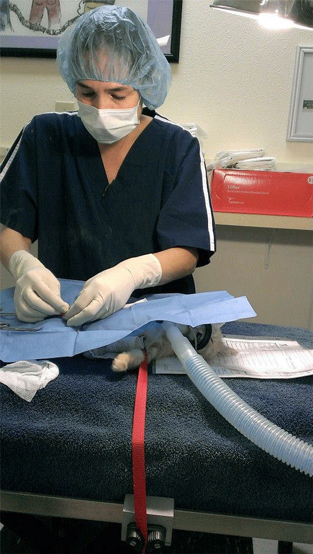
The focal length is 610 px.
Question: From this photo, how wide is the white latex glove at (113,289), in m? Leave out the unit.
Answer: 0.10

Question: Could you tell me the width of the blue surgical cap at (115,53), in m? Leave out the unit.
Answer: 0.26

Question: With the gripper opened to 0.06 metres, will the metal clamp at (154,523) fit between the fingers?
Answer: Nope

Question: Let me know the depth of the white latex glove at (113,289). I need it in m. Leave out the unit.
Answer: 1.48

